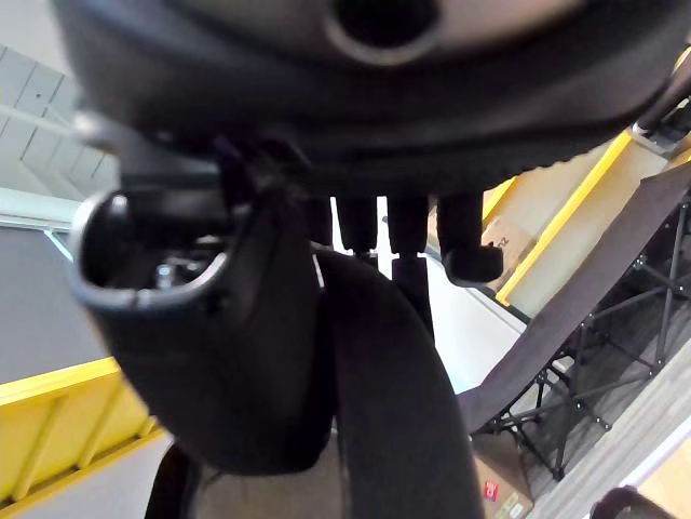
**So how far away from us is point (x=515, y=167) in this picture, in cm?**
roughly 6.0 centimetres

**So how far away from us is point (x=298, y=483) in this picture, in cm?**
roughly 6.3 centimetres

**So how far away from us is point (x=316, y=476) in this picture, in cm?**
roughly 6.3 centimetres

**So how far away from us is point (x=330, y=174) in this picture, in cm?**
roughly 5.8 centimetres

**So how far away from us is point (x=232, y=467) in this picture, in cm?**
roughly 5.9 centimetres

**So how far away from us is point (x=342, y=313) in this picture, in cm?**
roughly 6.7 centimetres

